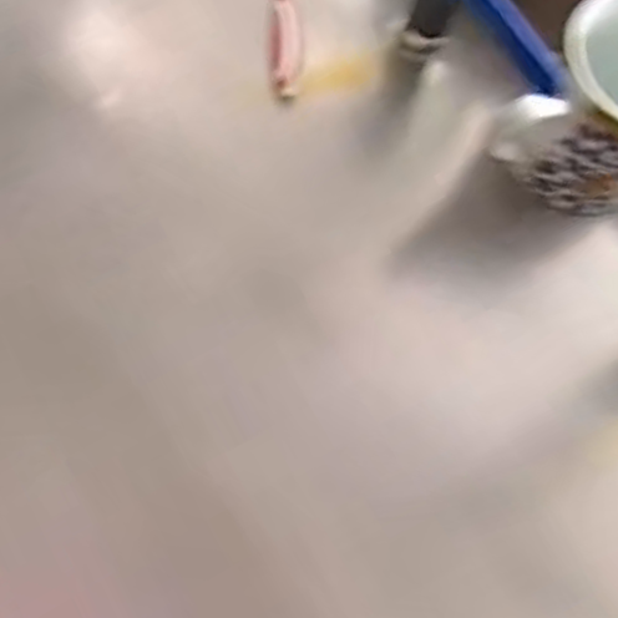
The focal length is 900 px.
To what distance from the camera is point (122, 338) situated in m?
0.48

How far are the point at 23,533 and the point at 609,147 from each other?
35.2 cm

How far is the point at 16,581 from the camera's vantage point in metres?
0.45

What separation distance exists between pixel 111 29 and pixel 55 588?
1.037ft

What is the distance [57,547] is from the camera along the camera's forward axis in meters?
0.45

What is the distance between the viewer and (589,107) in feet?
1.51

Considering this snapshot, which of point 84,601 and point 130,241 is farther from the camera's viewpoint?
point 130,241

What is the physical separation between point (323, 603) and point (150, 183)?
239 millimetres

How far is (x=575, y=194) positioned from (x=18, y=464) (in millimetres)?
334

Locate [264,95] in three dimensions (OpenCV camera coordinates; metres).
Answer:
(-0.027, -0.128, 0.533)

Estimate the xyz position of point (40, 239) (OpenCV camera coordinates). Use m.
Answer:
(-0.148, -0.038, 0.483)

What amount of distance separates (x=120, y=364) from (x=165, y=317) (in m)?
0.04

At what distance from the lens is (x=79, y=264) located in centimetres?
48.5

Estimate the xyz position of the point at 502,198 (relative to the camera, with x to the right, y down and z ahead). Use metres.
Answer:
(0.115, -0.068, 0.569)

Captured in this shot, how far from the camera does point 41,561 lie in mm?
451

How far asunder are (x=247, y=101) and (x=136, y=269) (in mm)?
124

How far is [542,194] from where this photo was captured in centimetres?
53.4

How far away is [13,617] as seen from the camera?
1.454 feet

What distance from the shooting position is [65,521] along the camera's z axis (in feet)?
1.50
